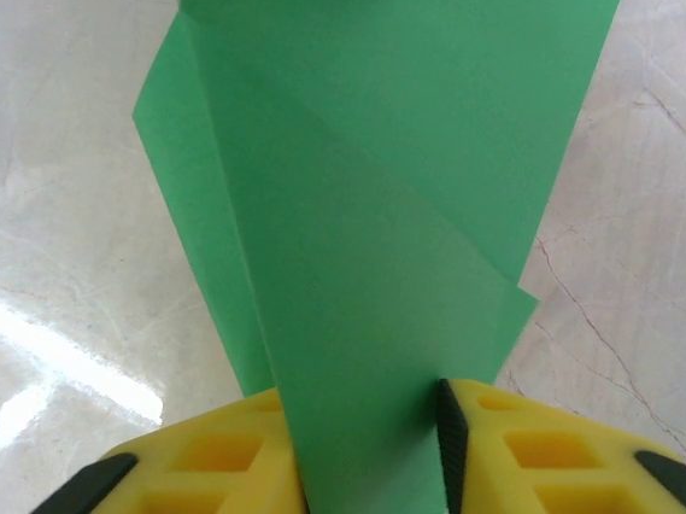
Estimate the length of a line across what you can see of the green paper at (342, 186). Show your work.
Actual span ≈ 9.3 cm
Edges: (139, 128), (531, 240)
Span in the image = √((531 − 139)² + (240 − 128)²) = 408 px
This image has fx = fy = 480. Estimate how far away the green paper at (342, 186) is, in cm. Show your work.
Depth = focal length × actual span ÷ span in the image = 480 × 9.3 ÷ 408 = 10.9 cm
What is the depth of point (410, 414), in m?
0.088
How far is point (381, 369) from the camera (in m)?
0.085
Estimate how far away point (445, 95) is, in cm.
10.6
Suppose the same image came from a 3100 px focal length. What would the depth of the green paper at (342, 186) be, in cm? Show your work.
Depth = focal length × actual span ÷ span in the image = 3100 × 9.3 ÷ 408 = 70.7 cm
